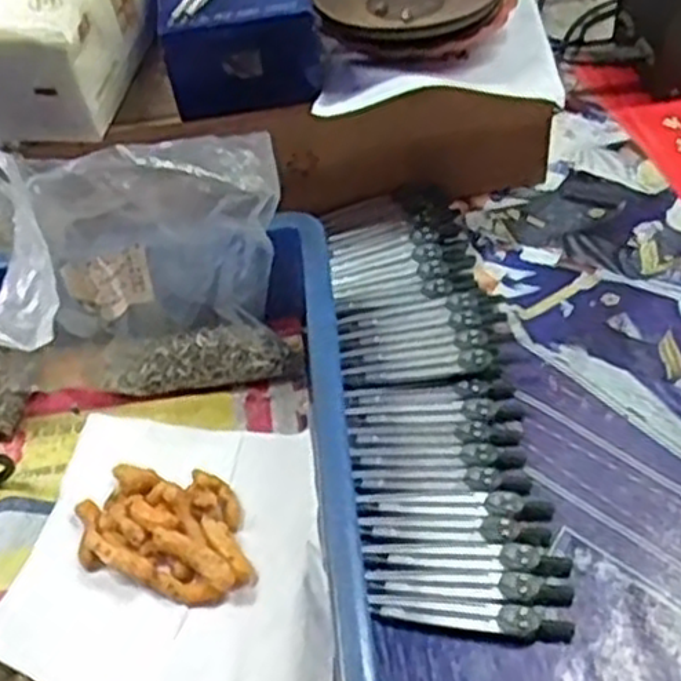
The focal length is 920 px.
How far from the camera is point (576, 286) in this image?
0.571m

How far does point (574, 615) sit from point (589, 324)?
0.183 meters

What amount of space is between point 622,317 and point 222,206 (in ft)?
0.809

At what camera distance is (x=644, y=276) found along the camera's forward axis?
571mm

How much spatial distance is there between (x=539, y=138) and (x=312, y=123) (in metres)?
0.152

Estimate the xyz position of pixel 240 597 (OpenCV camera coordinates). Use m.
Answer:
(-0.048, 0.124, 0.454)

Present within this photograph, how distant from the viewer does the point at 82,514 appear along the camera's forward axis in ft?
1.589

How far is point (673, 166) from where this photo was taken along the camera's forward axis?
0.638 m

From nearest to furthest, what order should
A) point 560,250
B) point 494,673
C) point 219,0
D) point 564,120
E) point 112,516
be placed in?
point 494,673 < point 112,516 < point 219,0 < point 560,250 < point 564,120

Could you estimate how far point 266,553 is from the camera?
18.35 inches

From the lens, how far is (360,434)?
51.0cm

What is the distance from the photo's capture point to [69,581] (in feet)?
1.515

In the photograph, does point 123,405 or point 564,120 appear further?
point 564,120

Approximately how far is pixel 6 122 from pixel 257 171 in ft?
0.543

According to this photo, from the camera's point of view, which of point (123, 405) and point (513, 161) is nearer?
point (123, 405)

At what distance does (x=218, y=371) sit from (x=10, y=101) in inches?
7.81

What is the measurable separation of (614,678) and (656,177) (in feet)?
1.158

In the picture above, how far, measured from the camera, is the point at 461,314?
0.542 m

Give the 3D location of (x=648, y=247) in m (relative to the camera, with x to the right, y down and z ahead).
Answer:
(0.198, -0.060, 0.587)

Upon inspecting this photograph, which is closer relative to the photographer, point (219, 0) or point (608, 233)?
point (219, 0)

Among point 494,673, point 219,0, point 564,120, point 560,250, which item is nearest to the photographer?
point 494,673

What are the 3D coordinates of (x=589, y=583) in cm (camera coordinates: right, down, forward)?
(11.8, 11.5, 44.4)

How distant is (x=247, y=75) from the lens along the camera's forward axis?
53.2cm
